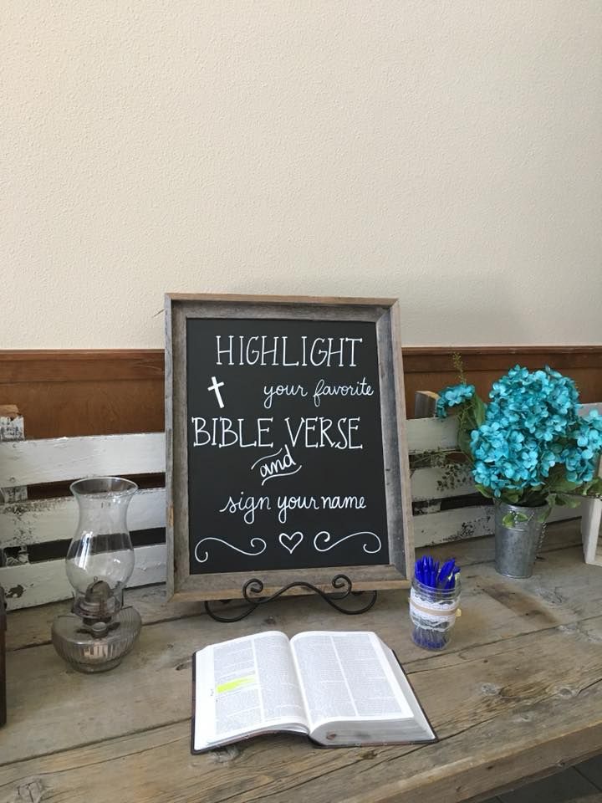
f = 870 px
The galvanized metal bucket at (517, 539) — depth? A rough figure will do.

roughly 1.7 m

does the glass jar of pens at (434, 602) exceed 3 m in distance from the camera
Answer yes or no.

no

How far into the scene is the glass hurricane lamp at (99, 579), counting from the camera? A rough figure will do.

roughly 1.4 m

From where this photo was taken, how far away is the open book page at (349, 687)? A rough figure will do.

roughly 1.3 m

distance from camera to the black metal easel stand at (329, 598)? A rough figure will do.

roughly 1.6 m

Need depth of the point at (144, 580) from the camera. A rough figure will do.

roughly 1.6 m

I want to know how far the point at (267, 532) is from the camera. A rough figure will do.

roughly 1.6 m

